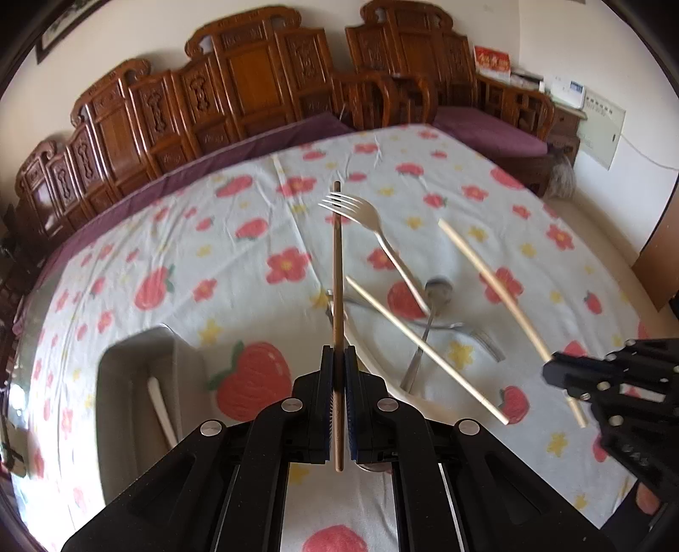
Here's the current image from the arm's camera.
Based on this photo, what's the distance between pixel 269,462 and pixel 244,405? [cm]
about 17.4cm
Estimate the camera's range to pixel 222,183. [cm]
about 46.5cm
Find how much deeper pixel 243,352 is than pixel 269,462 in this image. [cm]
about 18.2cm
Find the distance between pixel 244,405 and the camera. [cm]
about 20.5cm
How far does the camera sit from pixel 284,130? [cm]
about 91.4cm
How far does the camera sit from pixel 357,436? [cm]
about 6.8cm
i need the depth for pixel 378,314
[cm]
about 24.6cm
